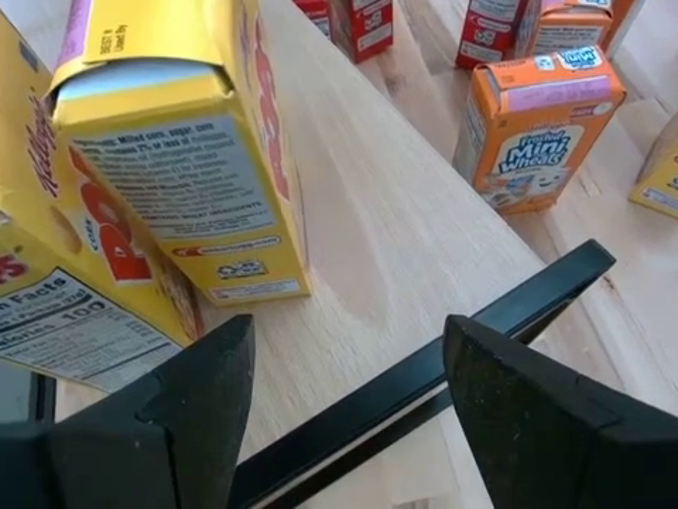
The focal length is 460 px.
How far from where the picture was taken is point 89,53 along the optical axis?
3.79 inches

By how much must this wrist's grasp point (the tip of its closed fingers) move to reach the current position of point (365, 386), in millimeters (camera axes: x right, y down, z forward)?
(4, 22, 36)

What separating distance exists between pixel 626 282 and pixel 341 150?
248 mm

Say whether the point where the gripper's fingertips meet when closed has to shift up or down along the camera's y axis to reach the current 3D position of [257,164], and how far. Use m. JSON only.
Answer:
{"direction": "up", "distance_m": 0.042}

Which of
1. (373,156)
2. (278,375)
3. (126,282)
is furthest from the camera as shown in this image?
(373,156)

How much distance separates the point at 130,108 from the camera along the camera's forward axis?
0.305 ft

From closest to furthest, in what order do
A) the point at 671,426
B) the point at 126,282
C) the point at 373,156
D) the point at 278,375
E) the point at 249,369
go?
the point at 671,426 < the point at 249,369 < the point at 126,282 < the point at 278,375 < the point at 373,156

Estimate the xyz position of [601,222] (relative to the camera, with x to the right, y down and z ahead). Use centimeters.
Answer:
(20.1, -2.4, 36.7)

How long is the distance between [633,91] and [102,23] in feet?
1.494

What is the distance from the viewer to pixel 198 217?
13.0 centimetres

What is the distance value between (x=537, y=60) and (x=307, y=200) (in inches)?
6.60

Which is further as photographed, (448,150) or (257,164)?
(448,150)

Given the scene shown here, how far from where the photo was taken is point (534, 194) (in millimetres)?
350

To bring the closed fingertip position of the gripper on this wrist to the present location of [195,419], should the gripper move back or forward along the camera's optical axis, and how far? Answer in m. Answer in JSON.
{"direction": "back", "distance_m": 0.045}

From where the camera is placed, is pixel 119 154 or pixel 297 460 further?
pixel 297 460

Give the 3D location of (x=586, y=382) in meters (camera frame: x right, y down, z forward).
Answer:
(0.038, 0.020, 0.074)

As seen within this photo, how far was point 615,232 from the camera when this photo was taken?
36.2 centimetres

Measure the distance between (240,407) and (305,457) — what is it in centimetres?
5.9

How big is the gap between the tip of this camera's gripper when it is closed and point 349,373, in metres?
0.077

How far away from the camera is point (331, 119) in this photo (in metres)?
0.238

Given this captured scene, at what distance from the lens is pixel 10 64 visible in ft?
0.364

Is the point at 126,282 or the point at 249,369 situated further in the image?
the point at 126,282

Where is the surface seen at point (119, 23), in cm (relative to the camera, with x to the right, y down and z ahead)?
(-4.9, -5.2, 9.9)

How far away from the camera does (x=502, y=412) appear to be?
0.081m

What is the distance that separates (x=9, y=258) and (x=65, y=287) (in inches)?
0.69

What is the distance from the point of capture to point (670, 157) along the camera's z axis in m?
0.323

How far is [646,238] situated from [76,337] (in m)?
0.385
